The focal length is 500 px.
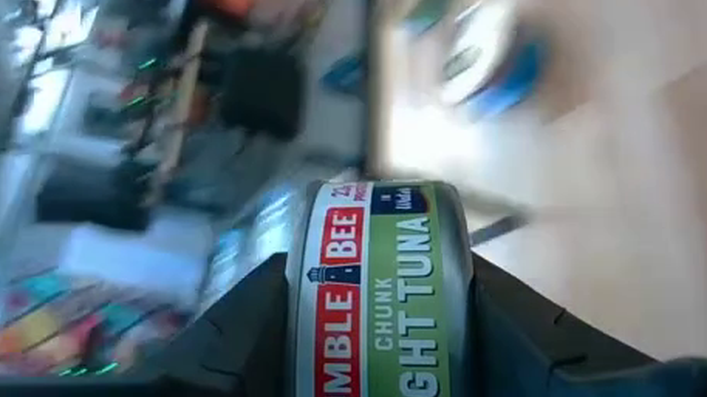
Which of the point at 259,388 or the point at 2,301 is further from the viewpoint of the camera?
the point at 2,301

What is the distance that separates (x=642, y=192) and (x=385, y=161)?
32.2 cm

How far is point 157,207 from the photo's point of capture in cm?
401.0

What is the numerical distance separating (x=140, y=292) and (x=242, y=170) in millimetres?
1300

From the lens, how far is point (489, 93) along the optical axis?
40.3 centimetres

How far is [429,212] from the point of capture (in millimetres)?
91

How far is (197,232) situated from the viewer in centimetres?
423.4

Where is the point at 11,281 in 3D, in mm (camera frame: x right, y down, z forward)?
(-2646, 649, 3701)

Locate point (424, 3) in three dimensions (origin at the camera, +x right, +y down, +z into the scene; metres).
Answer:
(0.077, -0.213, 0.548)

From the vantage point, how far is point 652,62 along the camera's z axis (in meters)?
0.321

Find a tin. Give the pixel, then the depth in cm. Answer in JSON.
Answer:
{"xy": [378, 322], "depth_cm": 8.0}

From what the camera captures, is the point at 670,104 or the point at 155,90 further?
the point at 155,90

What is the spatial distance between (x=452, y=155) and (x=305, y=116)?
10.758 ft

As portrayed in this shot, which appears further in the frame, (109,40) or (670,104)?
(109,40)

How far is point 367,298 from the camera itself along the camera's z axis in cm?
8.2

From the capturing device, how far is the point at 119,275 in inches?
156.04

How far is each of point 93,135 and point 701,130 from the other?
440.6 centimetres

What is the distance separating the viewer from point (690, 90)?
0.970 ft
